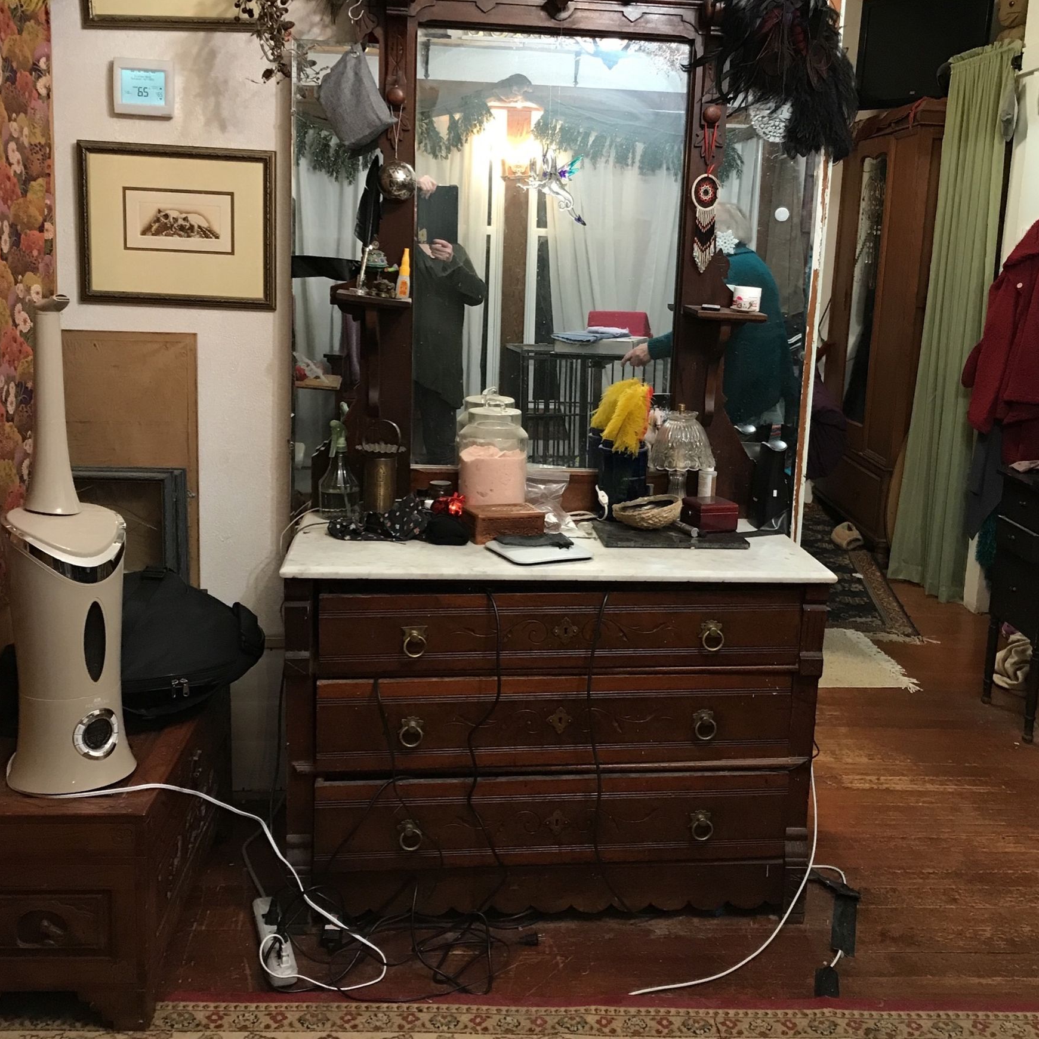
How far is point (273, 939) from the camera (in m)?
2.115
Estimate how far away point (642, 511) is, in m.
2.447
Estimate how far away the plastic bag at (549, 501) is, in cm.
256.8
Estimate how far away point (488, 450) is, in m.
2.459
